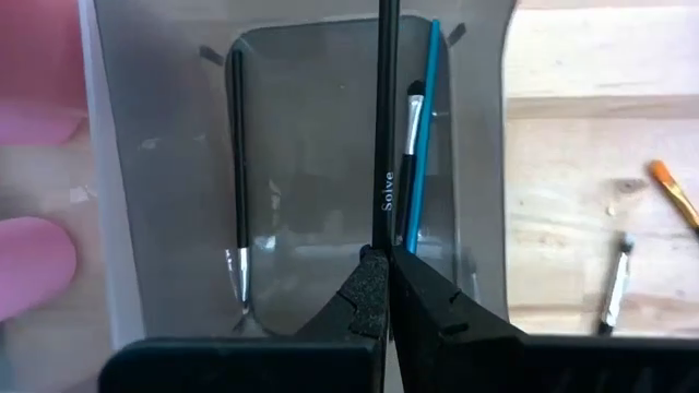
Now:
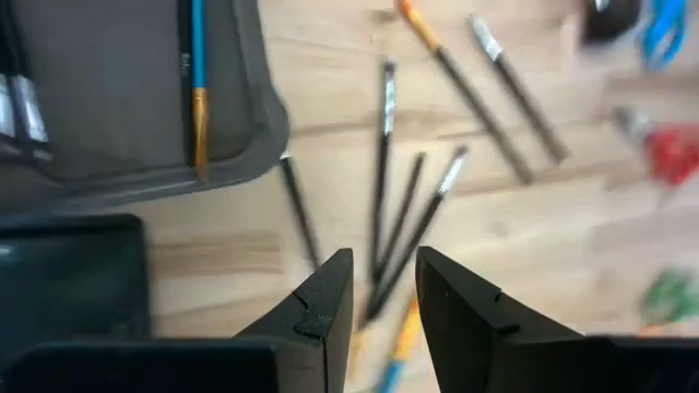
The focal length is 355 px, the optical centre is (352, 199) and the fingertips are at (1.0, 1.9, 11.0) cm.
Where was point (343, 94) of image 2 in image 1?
[564, 272]
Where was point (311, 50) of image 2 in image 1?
[530, 224]
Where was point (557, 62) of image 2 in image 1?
out of view
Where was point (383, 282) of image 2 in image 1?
out of view
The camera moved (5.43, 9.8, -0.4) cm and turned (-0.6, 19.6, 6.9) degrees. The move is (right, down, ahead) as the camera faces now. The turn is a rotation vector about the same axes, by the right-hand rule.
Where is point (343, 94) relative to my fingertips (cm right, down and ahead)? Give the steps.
Match in image 1: (564, 272)
Lens distortion: small
Without the rotation = (564, 272) rotated by (0.6, -19.6, -6.9) degrees = (428, 243)
Disparity in y = 243 - 94 = 149 px
Pixels from centre = 243 - 199 = 44 px
Depth = (focal length * move down - pixels from centre * move ahead) / disparity = (355 * 9.8 - 44 * (-0.4)) / 149 = (3479 - (-17.6)) / 149 = 3496.6 / 149 = 23.5 cm
Right of the camera = (x - centre x) * depth / focal length = (343 - 352) * 23.5 / 355 = -0.6 cm
Down from the camera = (y - centre y) * depth / focal length = (94 - 199) * 23.5 / 355 = -7.0 cm
From the fingertips = (right, down, depth) - fingertips = (-0.6, -7.0, 23.5) - (1.0, 1.9, 11.0) = (-1.6, -8.9, 12.5) cm
Between the fingers? no
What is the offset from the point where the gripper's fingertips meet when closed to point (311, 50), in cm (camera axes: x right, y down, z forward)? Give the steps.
Match in image 1: (530, 224)
Lens distortion: small
Without the rotation = (530, 224) rotated by (0.6, -19.6, -6.9) degrees = (397, 205)
Disparity in y = 205 - 50 = 155 px
Pixels from centre = 205 - 199 = 6 px
Depth = (focal length * move down - pixels from centre * move ahead) / disparity = (355 * 9.8 - 6 * (-0.4)) / 155 = (3479 - (-2.4)) / 155 = 3481.4 / 155 = 22.5 cm
Right of the camera = (x - centre x) * depth / focal length = (311 - 352) * 22.5 / 355 = -2.6 cm
Down from the camera = (y - centre y) * depth / focal length = (50 - 199) * 22.5 / 355 = -9.4 cm
From the fingertips = (right, down, depth) - fingertips = (-2.6, -9.4, 22.5) - (1.0, 1.9, 11.0) = (-3.6, -11.3, 11.5) cm
Between the fingers? no
